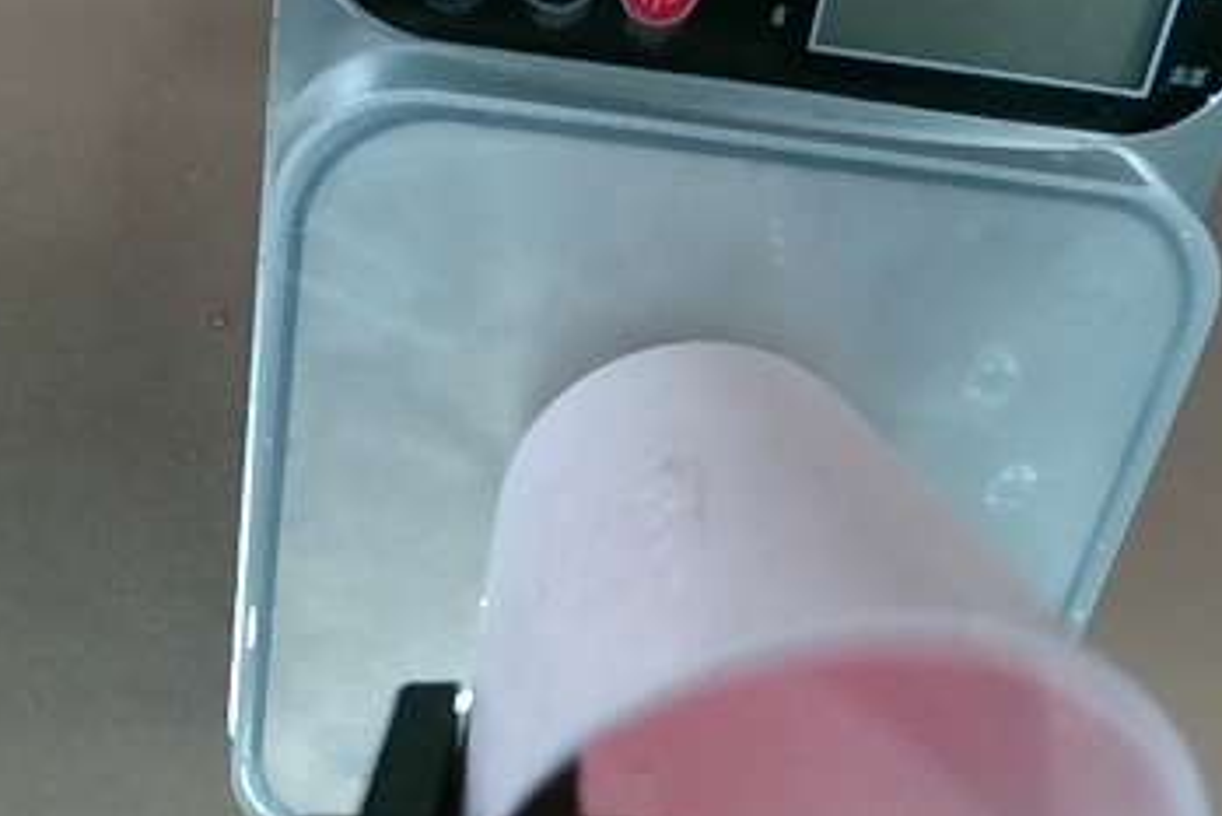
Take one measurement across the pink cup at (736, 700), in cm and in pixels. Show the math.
Physical size ≈ 7.6 cm
Edge pixels: (471, 718), (1124, 676)
Size in the image = √((1124 - 471)² + (718 - 676)²) = 654 px
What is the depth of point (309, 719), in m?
0.23
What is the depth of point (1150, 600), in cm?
28.2
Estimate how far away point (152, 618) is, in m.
0.26
